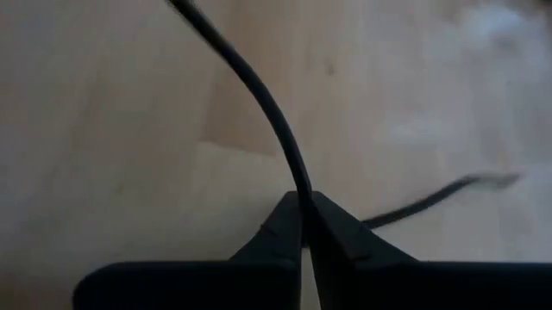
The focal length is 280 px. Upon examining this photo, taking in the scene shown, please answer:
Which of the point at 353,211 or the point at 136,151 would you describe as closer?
the point at 136,151

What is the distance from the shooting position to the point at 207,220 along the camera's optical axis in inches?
3.97

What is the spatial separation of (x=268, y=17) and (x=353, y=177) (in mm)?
95

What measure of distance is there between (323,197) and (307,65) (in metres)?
0.079

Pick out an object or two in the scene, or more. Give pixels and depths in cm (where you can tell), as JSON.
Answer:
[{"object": "bench", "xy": [103, 130], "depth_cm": 9.8}, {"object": "thin black cord", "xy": [260, 95]}]

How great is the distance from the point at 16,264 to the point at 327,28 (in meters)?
0.170

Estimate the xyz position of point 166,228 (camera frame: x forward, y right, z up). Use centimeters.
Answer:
(9.5, -3.8, -2.5)

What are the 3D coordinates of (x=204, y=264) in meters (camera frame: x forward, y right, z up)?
(0.036, -0.010, -0.014)

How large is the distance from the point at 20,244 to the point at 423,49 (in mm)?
234

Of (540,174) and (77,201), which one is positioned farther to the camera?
(540,174)

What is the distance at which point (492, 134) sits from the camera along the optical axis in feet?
0.630

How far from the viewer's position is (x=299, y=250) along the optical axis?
0.065 m

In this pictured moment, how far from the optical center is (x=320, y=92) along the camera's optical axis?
0.473 ft

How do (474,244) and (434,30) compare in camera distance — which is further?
(434,30)

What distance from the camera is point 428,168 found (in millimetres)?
155

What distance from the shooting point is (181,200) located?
100 millimetres

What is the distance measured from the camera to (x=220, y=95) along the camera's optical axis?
121mm

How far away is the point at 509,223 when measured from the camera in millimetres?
165
